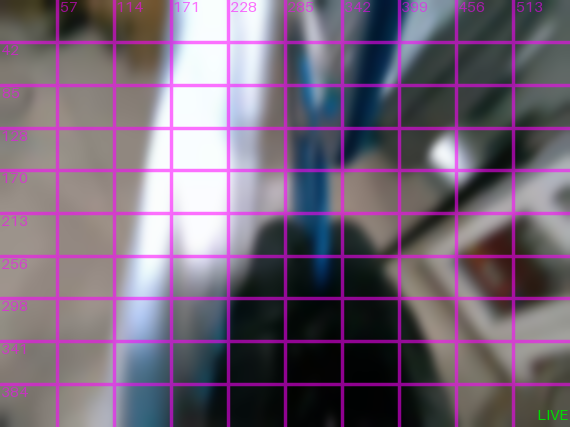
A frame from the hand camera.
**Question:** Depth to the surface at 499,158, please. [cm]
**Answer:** 43.6 cm.

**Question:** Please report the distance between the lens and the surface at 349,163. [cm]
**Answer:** 6.6 cm.

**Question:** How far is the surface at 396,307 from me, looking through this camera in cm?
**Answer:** 6.6 cm.

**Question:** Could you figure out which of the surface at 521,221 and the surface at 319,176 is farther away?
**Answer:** The surface at 521,221.

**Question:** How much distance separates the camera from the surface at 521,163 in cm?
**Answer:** 41.2 cm.

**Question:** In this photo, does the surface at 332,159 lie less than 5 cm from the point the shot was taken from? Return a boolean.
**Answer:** False

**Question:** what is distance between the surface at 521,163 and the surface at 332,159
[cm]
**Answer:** 43.9 cm.

